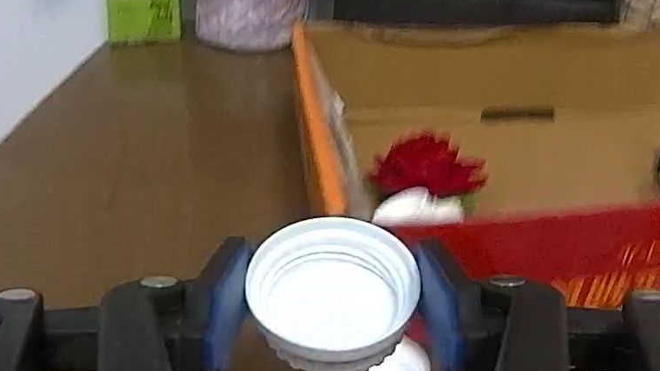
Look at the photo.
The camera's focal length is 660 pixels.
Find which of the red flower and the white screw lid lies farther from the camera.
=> the red flower
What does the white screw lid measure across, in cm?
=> 3.4 cm
